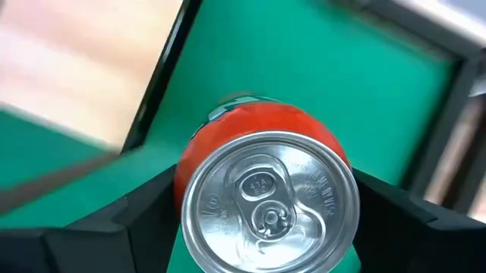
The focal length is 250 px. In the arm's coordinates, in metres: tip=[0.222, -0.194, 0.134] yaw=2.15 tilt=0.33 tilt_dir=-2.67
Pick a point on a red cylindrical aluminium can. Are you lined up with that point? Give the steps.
Red cylindrical aluminium can: at (262, 178)
Where the gripper would land: (265, 178)
Error right in the picture ~ -0.005 m
Error up in the picture ~ 0.007 m
Picture right, in the arm's axes = (cos(yaw), sin(yaw)) = (cos(2.15), sin(2.15)) = (-0.547, 0.837)
Picture up, in the arm's axes = (-sin(yaw), cos(yaw)) = (-0.837, -0.547)
Move = error right * picture right + error up * picture up = -0.005 * (-0.547, 0.837) + 0.007 * (-0.837, -0.547) = (-0.003, -0.008) m
Goal = tip + move = (0.222, -0.194) + (-0.003, -0.008) = (0.219, -0.202) m
Length of the move = sqrt((-0.003)**2 + (-0.008)**2) = 0.009 m
Lined up (within 0.02 m)? 0.009 < 0.02, so yes
